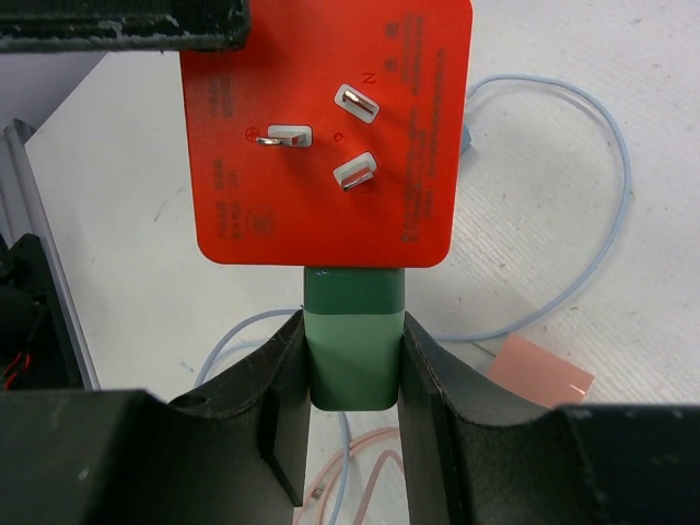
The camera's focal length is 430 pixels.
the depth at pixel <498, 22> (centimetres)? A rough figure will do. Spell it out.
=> twenty-nine centimetres
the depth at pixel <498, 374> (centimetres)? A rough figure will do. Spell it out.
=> twenty-one centimetres
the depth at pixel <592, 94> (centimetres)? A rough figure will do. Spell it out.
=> twenty-five centimetres
